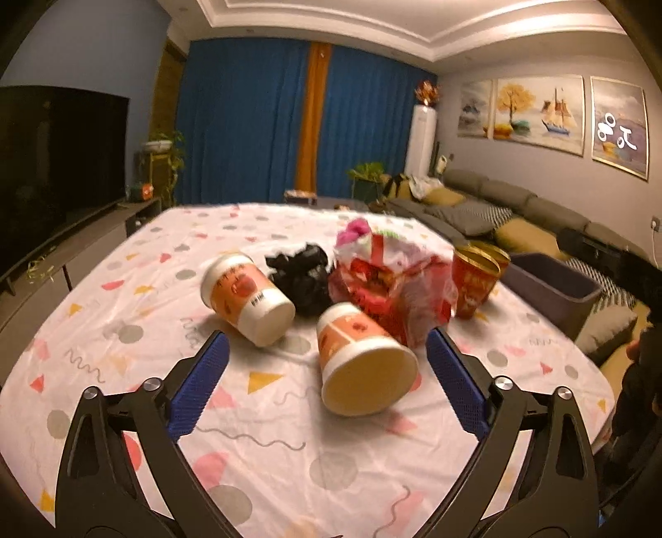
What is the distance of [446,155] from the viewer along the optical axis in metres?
3.009

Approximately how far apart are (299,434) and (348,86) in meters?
3.636

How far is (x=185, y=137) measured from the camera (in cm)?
260.6

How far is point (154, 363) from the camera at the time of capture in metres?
0.177

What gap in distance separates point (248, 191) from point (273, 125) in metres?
0.941

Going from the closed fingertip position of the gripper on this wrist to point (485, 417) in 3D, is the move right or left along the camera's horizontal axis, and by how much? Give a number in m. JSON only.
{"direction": "right", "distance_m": 0.048}

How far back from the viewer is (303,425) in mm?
158

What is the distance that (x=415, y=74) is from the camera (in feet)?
9.191

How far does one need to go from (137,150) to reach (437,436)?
2.646m

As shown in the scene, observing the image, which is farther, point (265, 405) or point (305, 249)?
point (305, 249)

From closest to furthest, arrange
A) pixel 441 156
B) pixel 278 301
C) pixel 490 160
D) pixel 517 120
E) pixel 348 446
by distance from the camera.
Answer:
pixel 348 446, pixel 278 301, pixel 517 120, pixel 490 160, pixel 441 156

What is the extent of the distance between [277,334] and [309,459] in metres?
0.122

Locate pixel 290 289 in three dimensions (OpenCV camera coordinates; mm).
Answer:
(-41, 27, 268)

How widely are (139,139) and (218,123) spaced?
4.094ft

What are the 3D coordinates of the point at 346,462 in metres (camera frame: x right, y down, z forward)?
(0.012, 0.137, 0.133)

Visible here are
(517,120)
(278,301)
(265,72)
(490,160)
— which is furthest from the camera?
(265,72)

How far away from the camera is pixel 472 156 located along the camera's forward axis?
250.7 centimetres

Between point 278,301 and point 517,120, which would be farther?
point 517,120

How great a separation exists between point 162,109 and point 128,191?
131.9cm

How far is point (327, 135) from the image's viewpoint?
3.027 metres

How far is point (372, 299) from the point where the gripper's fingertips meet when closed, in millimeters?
105

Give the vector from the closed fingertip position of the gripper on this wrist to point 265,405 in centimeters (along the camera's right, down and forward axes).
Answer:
(-4.8, 7.6, 3.9)

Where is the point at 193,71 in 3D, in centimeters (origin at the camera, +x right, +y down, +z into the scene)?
(-176.9, -251.6, 222.7)

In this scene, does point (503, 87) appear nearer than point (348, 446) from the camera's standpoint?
No

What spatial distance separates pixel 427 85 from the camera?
271.2cm

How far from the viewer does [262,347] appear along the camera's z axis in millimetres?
218

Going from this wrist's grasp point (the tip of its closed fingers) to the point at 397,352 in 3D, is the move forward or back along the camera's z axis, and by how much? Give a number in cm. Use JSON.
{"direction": "forward", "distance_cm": 2.7}
